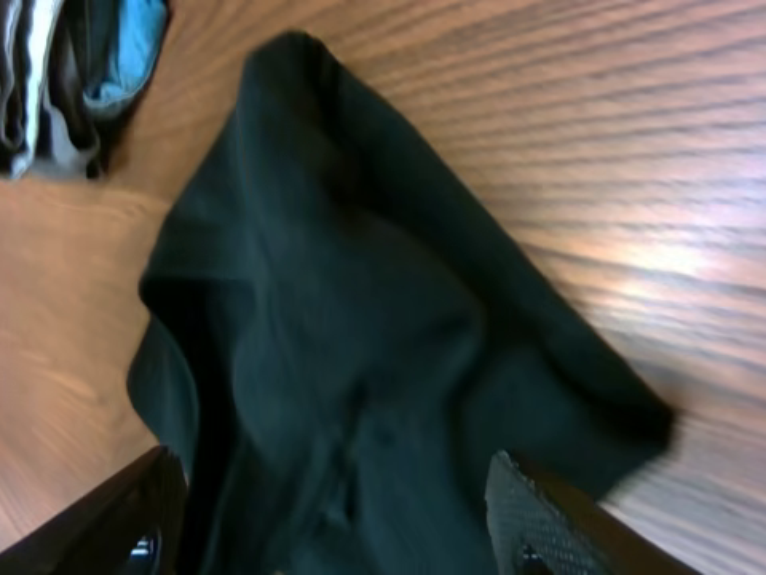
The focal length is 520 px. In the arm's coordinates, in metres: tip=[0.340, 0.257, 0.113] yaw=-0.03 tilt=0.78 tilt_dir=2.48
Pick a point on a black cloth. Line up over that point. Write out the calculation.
Black cloth: pixel (355, 334)
Spot straight below the gripper: (536, 383)
Offset right in the picture ≈ -0.069 m
Offset up in the picture ≈ 0.015 m
Picture right, in the arm's axes = (cos(yaw), sin(yaw)) = (cos(-0.03), sin(-0.03)) = (1.000, -0.030)
Picture up, in the arm's axes = (-sin(yaw), cos(yaw)) = (0.030, 1.000)
Move = offset right × picture right + offset up × picture up = -0.069 × (1.000, -0.030) + 0.015 × (0.030, 1.000) = (-0.069, 0.017) m
Goal = tip + move = (0.340, 0.257) + (-0.069, 0.017) = (0.271, 0.274) m
Distance to move = √((-0.069)² + 0.017²) = 0.071 m
Lined up already (within 0.02 m)? 0.071 ≥ 0.02, so no
